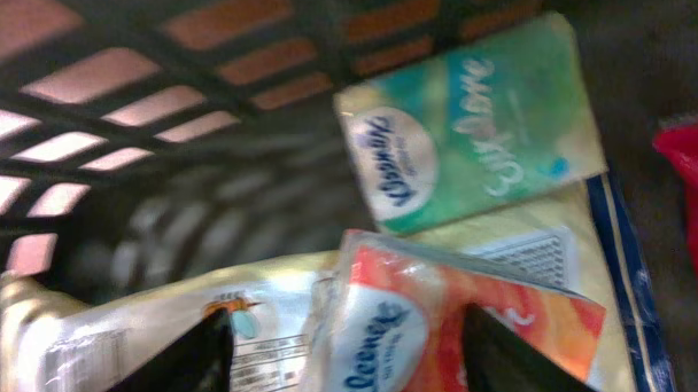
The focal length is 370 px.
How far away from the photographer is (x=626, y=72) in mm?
140

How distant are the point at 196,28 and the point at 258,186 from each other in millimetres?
80

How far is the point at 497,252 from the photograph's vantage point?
128 mm

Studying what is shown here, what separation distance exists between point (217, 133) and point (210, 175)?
0.02 metres

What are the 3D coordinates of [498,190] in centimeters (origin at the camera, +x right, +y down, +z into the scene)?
(4.7, -0.2, 11.7)

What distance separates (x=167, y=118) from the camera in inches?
4.68

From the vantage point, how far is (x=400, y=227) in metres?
0.13

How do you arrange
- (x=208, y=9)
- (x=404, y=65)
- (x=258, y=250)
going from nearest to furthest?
1. (x=208, y=9)
2. (x=404, y=65)
3. (x=258, y=250)

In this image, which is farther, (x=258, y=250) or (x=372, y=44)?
(x=258, y=250)

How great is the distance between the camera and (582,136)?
11.1cm

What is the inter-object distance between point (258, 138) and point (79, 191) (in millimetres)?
73

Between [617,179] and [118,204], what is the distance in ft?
0.67

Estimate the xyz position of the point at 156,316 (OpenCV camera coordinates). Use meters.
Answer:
(-0.059, 0.037, 0.114)

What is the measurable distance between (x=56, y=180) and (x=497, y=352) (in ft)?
0.49

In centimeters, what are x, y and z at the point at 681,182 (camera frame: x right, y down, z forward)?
(12.3, -0.5, 13.6)

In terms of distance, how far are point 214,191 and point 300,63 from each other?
7.3cm

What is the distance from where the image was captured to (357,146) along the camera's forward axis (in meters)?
0.12

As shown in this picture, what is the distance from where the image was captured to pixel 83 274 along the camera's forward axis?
0.529ft

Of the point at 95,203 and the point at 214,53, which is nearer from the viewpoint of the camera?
the point at 214,53

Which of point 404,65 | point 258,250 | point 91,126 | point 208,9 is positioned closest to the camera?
point 208,9

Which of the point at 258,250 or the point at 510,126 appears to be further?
the point at 258,250

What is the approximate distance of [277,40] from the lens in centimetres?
9.8

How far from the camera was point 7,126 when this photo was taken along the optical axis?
0.314 feet
